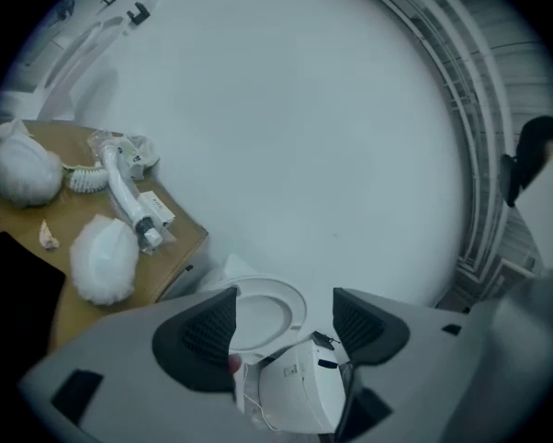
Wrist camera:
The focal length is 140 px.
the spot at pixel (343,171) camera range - 48.5 centimetres.
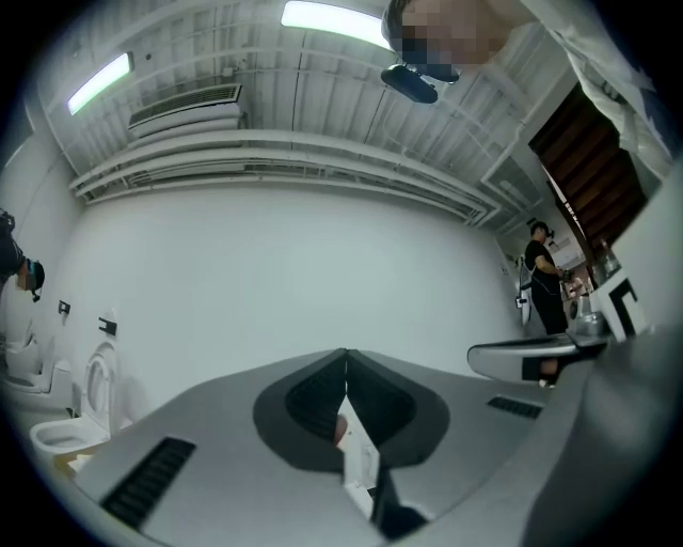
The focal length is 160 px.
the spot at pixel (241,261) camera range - 98.3 centimetres.
